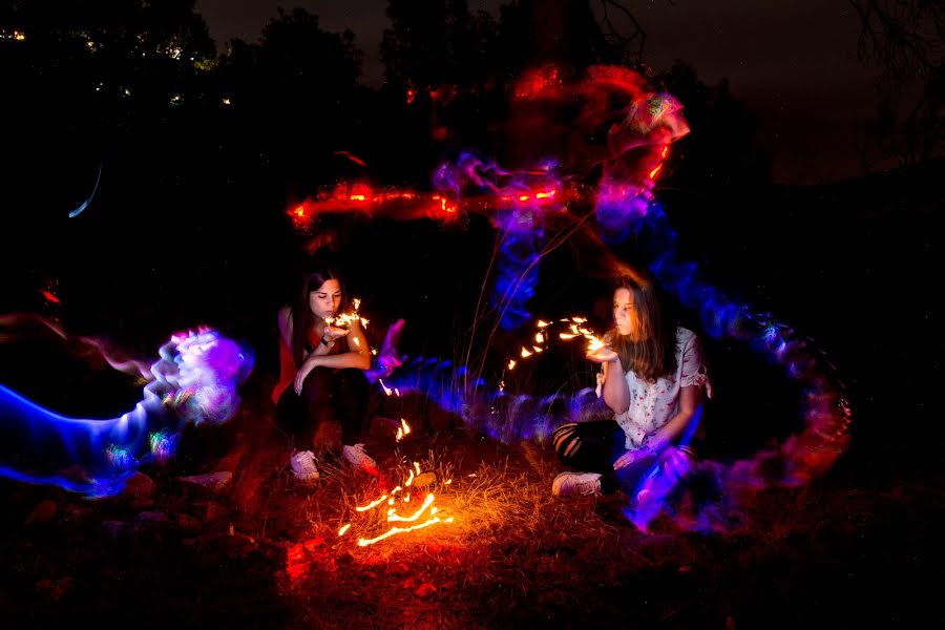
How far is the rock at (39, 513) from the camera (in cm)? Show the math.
Opposite edges: (28, 524), (53, 500)
Real size ≈ 23.0 cm
Size in pixels = √((53 − 28)² + (524 − 500)²) = 35 px
Focal length ≈ 690 px
Depth = focal length × real size ÷ size in pixels = 690 × 23.0 ÷ 35 = 453.4 cm
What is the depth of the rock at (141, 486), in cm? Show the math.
Opposite edges: (146, 474), (134, 500)
Real size ≈ 20.4 cm
Size in pixels = √((146 − 134)² + (500 − 474)²) = 29 px
Depth = focal length × real size ÷ size in pixels = 690 × 20.4 ÷ 29 = 485.4 cm
